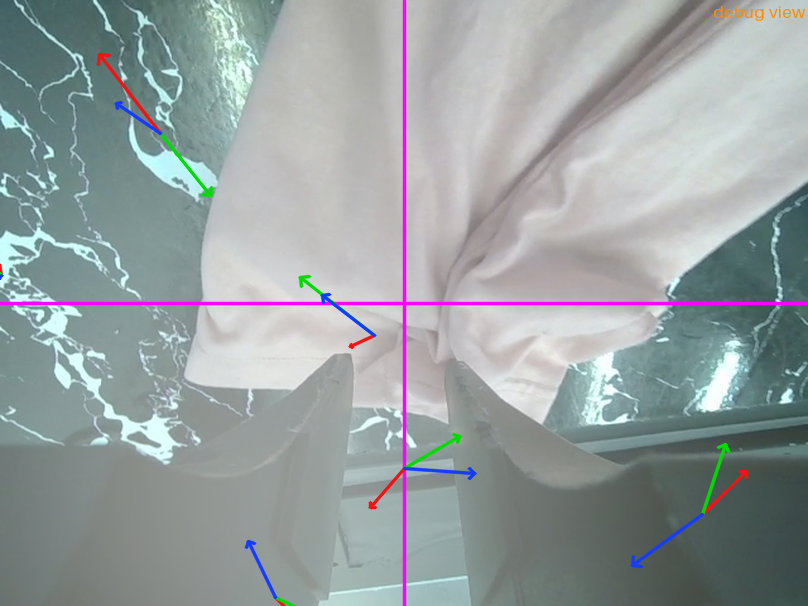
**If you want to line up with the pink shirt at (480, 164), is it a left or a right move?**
right

